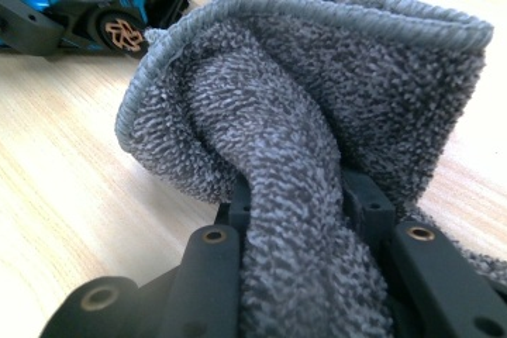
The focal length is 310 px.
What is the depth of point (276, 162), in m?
0.07
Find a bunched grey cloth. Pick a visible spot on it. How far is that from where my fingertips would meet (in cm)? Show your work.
Where the fingertips would meet: at (295, 186), depth ~ 11.2 cm
Bunched grey cloth: at (304, 141), depth ~ 7.7 cm
Ahead = object depth - fingertip depth = 7.7 - 11.2 = -3.5 cm
Right of the fingertips ~ 0.0 cm
Down from the fingertips ~ -1.3 cm
Distance = sqrt(ahead**2 + right**2 + down**2) = sqrt((-3.5)**2 + 0.0**2 + (-1.3)**2) = 3.7 cm
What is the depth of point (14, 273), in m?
0.10
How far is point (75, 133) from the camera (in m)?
0.14
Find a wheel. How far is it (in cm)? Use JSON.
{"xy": [123, 28], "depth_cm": 14.4}
